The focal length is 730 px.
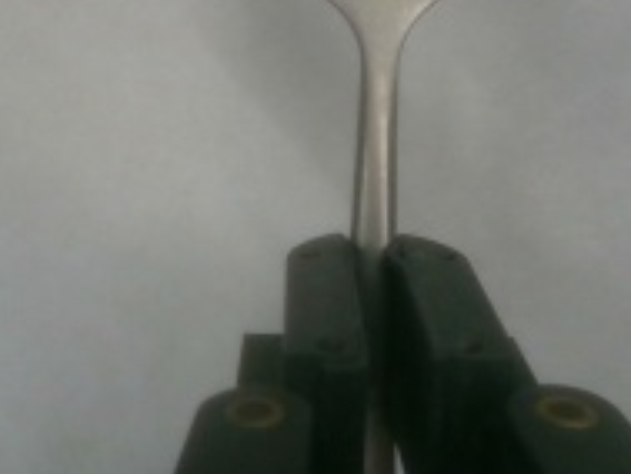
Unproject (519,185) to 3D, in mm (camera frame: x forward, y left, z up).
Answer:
(145, -40, 10)

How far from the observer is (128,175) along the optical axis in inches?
5.72

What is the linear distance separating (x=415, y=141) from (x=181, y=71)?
0.161ft

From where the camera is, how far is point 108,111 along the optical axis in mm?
146

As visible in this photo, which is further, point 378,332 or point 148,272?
point 148,272

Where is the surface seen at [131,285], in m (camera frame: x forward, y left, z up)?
(0.144, 0.037, -0.010)

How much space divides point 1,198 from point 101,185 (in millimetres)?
20

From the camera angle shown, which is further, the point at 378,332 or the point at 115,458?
the point at 115,458

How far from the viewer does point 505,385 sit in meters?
0.070

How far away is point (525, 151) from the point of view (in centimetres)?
14.5

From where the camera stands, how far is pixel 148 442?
0.466ft

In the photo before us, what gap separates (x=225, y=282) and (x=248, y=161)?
2.4 cm

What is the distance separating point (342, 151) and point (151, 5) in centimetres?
4.9

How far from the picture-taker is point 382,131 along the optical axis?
9.2 cm

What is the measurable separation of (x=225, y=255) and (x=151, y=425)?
0.037m

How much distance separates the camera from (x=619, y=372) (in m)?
0.142

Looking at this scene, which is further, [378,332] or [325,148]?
[325,148]

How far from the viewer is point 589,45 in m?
0.147

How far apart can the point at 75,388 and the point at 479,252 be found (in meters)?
0.084

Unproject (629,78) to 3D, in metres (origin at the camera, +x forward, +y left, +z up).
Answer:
(0.146, -0.063, 0.032)

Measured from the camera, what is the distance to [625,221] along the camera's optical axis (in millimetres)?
144
